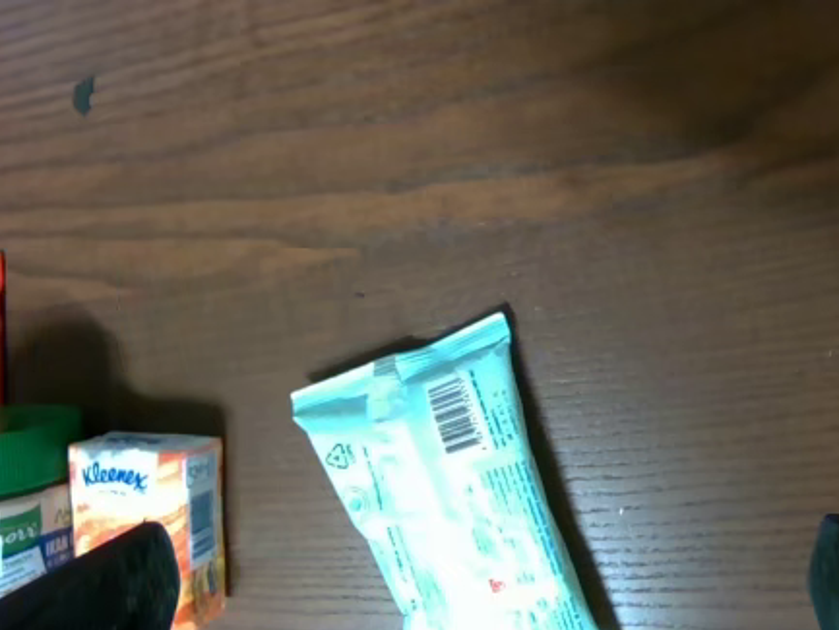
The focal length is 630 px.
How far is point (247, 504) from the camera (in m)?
0.257
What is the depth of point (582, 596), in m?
0.212
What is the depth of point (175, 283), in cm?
25.4
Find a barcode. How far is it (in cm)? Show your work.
Position in the image: (446, 394)
Opposite edges: (443, 382), (465, 448)
Size in pixels = √((465 − 443)² + (448 − 382)²) = 70 px
Actual size ≈ 2.4 cm
Distance = focal length × actual size / size in pixels = 630 × 2.4 / 70 = 21.6 cm
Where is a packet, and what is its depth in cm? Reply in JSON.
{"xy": [413, 425], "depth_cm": 21.4}
